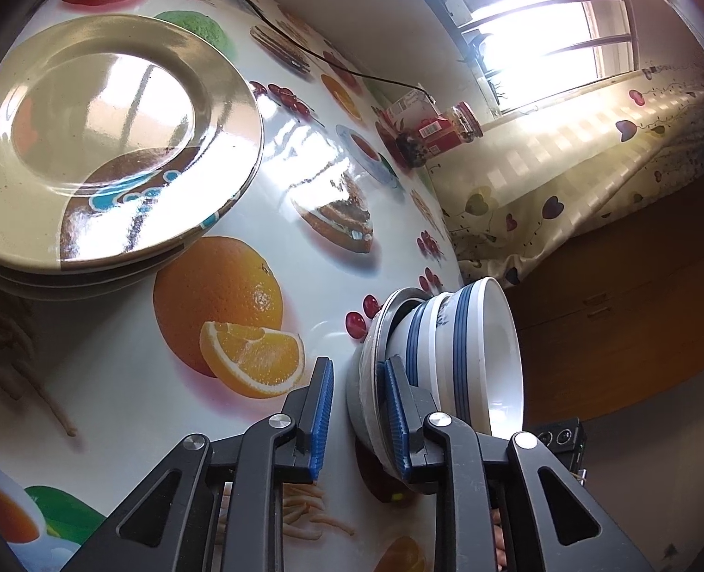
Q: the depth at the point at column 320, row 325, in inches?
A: Approximately 6.2 in.
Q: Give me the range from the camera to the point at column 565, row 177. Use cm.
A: Approximately 51.5 cm.
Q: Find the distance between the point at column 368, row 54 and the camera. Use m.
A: Approximately 0.423 m.
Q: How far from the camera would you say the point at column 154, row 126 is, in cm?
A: Approximately 7.9 cm.
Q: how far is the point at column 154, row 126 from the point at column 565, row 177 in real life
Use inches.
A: Approximately 30.4 in.
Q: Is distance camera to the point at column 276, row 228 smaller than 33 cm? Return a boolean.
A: True
